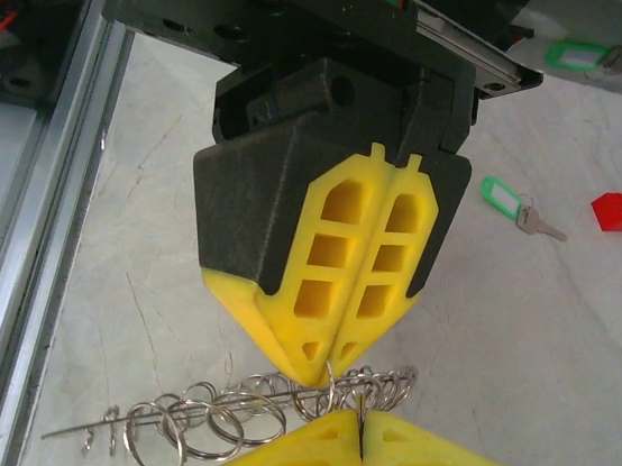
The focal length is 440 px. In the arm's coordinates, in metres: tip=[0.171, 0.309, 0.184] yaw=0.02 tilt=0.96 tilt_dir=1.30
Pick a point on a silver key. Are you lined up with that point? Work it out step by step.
Silver key: at (530, 221)
Where the gripper would land if lowered vertically: (241, 465)
Gap right in the image: about 0.226 m
Gap up in the image: about 0.196 m
Image right, in the arm's axes = (cos(yaw), sin(yaw)) = (cos(0.02), sin(0.02)) = (1.000, 0.020)
Image up, in the arm's axes = (-sin(yaw), cos(yaw)) = (-0.020, 1.000)
Move = gap right * image right + gap up * image up = 0.226 * (1.000, 0.020) + 0.196 * (-0.020, 1.000) = (0.222, 0.201) m
New position = tip + move = (0.171, 0.309) + (0.222, 0.201) = (0.393, 0.510) m
Distance to move = sqrt(0.222^2 + 0.201^2) = 0.299 m
Lined up (within 0.02 m)? 0.299 >= 0.02, so no
